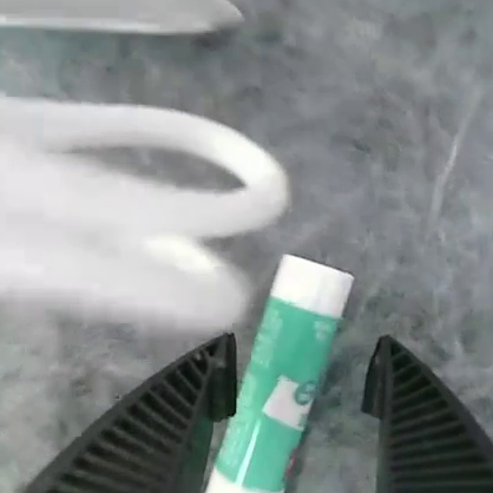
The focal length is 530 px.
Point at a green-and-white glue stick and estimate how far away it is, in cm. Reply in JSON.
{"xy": [288, 386], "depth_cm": 13.3}
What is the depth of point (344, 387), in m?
0.15
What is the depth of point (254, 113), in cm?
15.8
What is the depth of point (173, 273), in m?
0.16
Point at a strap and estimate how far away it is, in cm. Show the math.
Pixel: (142, 184)
Endpoints: (65, 307), (95, 104)
Span in the image = √((95 - 65)² + (307 - 104)²) = 205 px
Physical span ≈ 6.4 cm
Depth = focal length · physical span / span in the image = 530 · 6.4 / 205 = 16.5 cm
